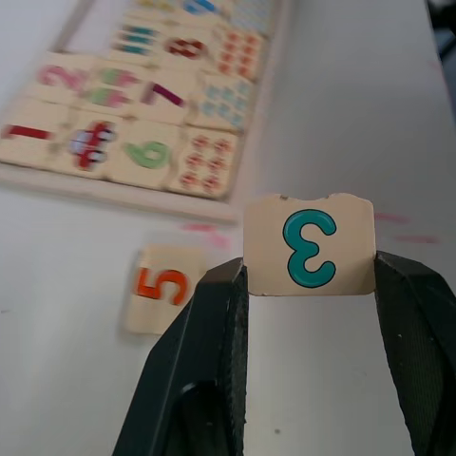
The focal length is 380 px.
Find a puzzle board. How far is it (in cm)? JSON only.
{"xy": [148, 123], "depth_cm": 18.4}
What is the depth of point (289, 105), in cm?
20.0
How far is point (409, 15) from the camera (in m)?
0.241
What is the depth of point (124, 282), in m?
0.154
